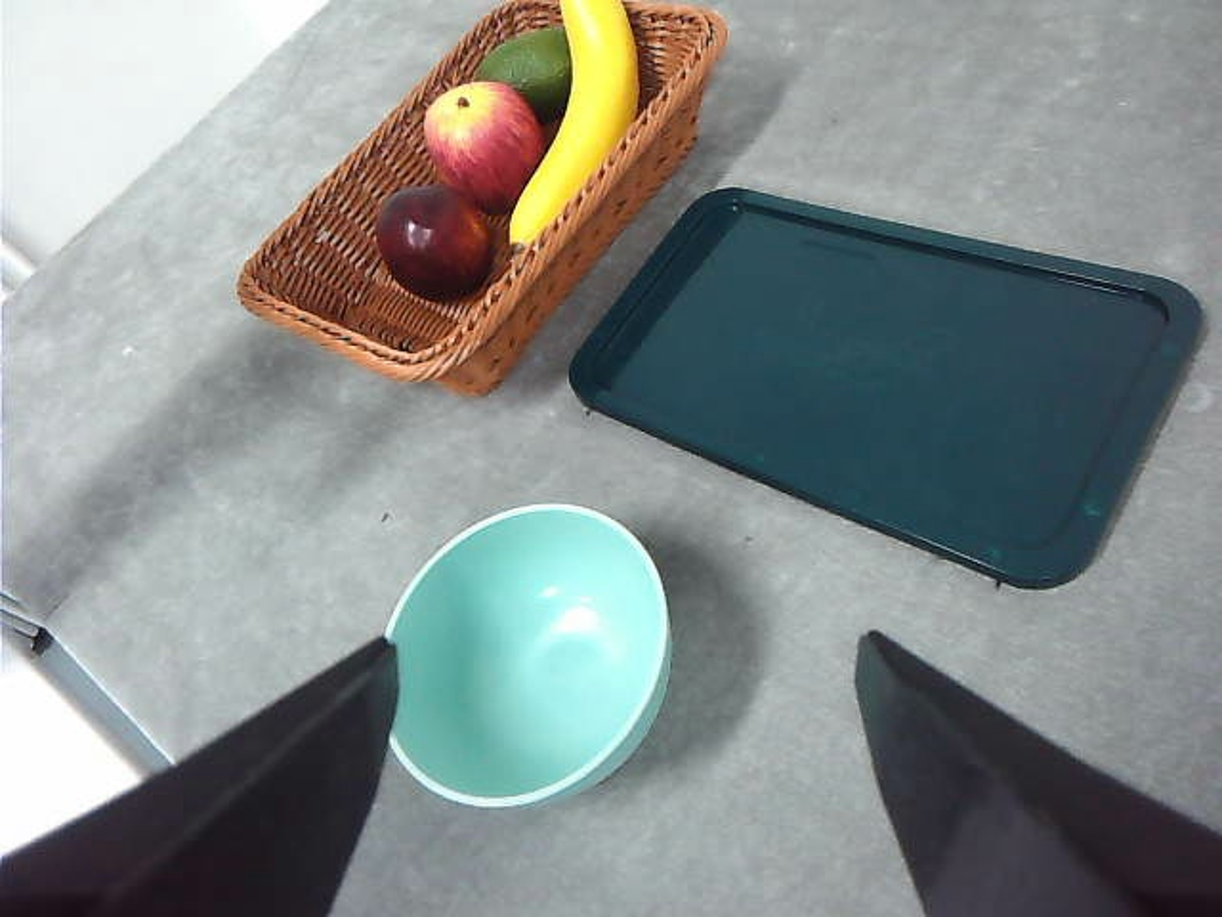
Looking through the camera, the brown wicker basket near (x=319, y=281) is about 55 cm away.
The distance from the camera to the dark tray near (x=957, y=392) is 39 cm.
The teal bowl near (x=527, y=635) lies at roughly 39 cm from the camera.
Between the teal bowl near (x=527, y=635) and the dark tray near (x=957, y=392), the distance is 22 cm.
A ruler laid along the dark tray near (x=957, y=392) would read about 27 cm.
